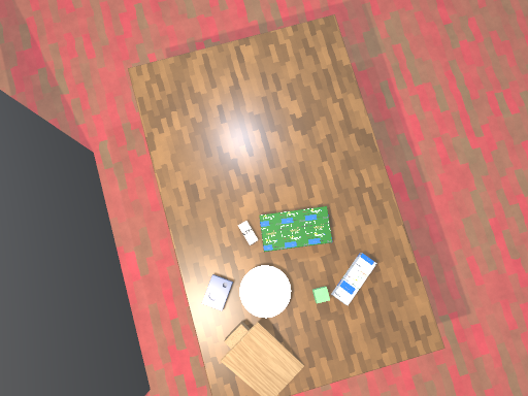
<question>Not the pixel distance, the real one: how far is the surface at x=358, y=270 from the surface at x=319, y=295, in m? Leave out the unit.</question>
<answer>0.113</answer>
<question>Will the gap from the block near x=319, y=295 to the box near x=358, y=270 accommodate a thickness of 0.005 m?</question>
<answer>yes</answer>
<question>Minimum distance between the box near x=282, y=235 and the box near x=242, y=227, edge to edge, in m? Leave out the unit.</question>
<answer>0.010</answer>
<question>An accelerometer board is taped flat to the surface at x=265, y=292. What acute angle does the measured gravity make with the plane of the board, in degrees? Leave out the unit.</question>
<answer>90</answer>
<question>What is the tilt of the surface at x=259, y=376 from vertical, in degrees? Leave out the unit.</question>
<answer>64</answer>
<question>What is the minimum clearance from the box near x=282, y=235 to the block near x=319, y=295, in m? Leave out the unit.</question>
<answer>0.105</answer>
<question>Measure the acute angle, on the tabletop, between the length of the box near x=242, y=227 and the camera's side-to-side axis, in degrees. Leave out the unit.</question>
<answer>59</answer>
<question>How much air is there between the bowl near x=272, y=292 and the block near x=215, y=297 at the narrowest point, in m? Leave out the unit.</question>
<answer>0.021</answer>
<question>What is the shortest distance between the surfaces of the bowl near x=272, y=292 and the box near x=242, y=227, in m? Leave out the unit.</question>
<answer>0.057</answer>
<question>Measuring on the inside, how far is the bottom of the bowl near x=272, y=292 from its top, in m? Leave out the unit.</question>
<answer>0.030</answer>
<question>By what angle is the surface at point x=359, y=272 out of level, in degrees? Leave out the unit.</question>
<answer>0</answer>
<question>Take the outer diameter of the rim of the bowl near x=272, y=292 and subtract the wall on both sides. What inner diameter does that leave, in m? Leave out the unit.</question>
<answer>0.117</answer>
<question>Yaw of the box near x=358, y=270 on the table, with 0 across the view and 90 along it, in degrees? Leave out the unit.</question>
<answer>54</answer>
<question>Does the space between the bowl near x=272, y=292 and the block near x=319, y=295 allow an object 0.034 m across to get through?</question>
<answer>yes</answer>
